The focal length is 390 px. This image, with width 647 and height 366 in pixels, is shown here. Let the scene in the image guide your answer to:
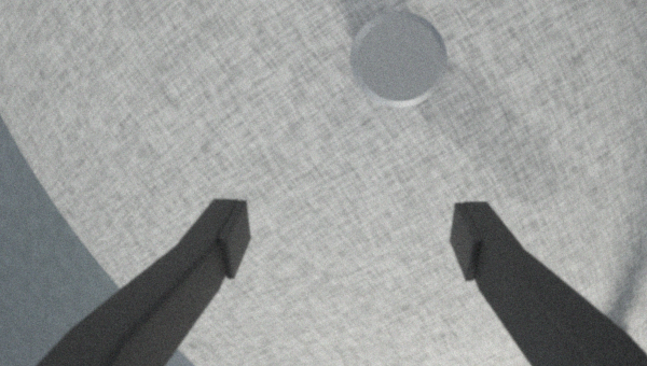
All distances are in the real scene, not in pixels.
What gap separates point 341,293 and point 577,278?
0.913ft

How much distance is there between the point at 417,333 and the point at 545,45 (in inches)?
13.43

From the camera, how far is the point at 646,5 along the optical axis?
266 millimetres

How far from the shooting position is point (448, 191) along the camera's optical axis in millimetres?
361

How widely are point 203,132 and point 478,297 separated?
34.1cm

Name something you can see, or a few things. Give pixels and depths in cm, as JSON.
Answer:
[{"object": "can", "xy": [398, 58], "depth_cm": 19.6}]

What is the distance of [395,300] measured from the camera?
415mm

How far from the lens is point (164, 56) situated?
0.342m

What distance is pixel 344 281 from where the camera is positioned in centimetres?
41.1

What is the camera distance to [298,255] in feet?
1.327

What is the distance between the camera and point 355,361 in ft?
1.498

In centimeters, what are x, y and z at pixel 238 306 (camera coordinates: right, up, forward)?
(-10.0, -14.5, 44.1)

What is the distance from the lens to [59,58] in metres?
0.353

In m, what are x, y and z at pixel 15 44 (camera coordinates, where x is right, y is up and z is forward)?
(-0.376, 0.156, 0.352)

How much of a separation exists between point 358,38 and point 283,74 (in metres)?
0.153
